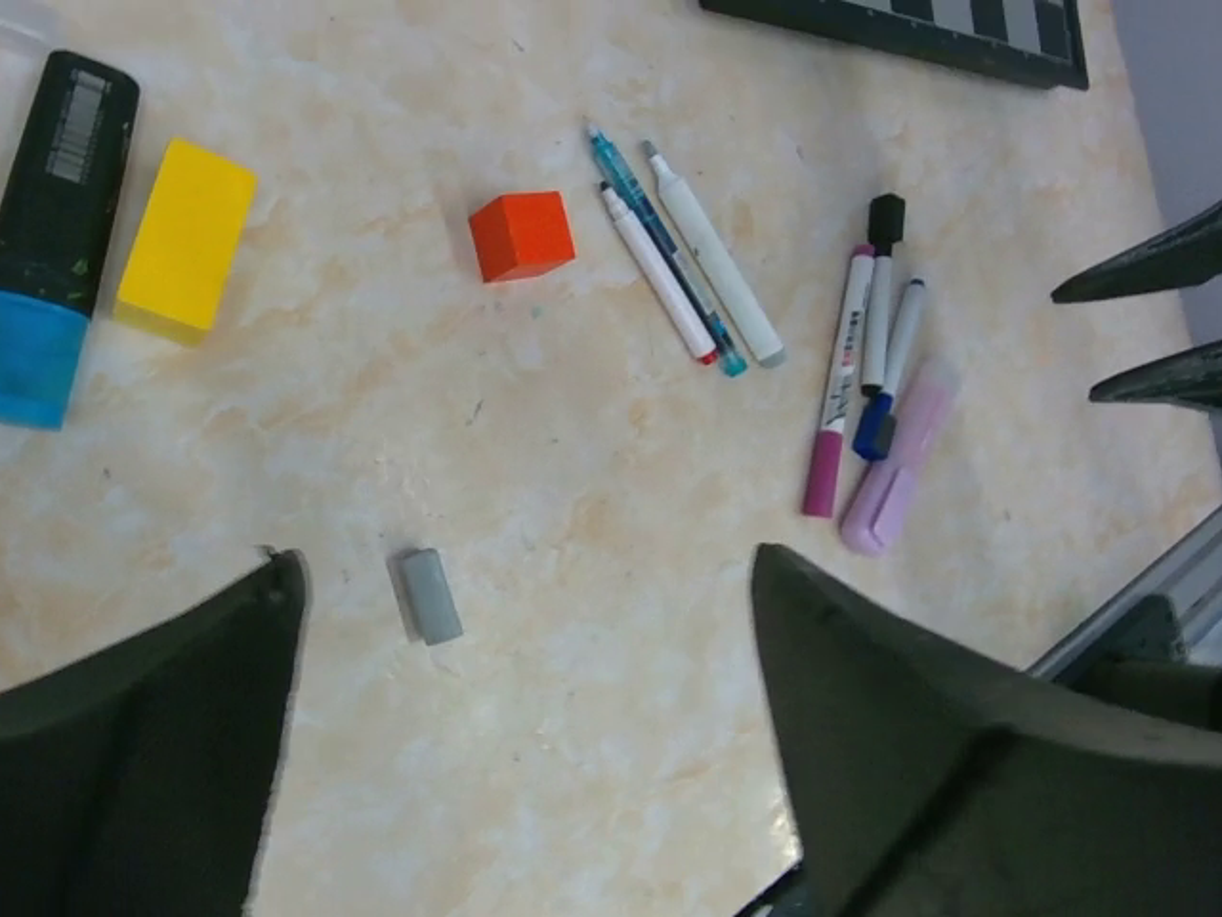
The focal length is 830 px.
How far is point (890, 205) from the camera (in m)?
0.412
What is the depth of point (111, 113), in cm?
23.1
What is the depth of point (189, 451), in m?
0.246
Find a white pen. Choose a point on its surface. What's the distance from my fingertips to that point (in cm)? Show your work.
Where the fingertips would meet: at (534, 566), depth ≈ 14.9 cm
White pen: at (697, 342), depth ≈ 34.4 cm
Forward = object depth - fingertip depth = 34.4 - 14.9 = 19.5 cm
Right of the fingertips ≈ 6.8 cm
Down from the fingertips ≈ -6.7 cm
Distance = sqrt(forward^2 + right^2 + down^2) = sqrt(19.5^2 + 6.8^2 + (-6.7)^2) = 21.7 cm
